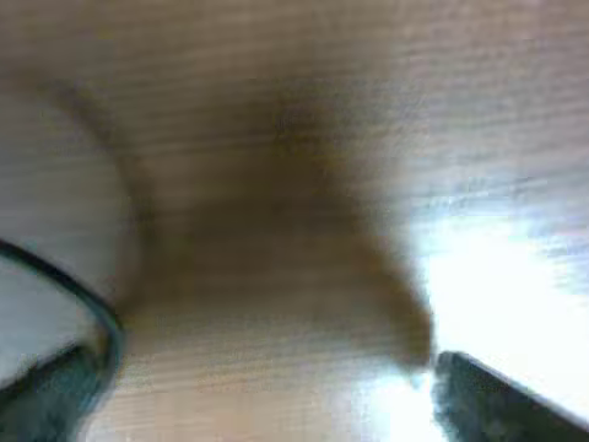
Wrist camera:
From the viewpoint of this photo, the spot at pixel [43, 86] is 7.9cm away.
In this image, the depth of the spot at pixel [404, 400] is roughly 10.5cm.
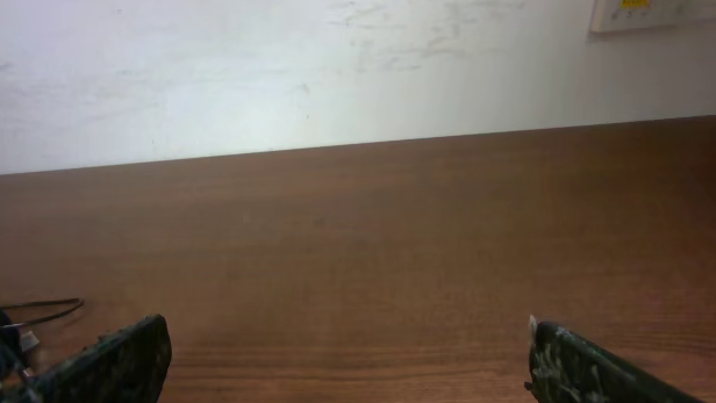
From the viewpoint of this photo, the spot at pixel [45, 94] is 58.0cm away.
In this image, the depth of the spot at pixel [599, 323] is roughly 28.3cm.
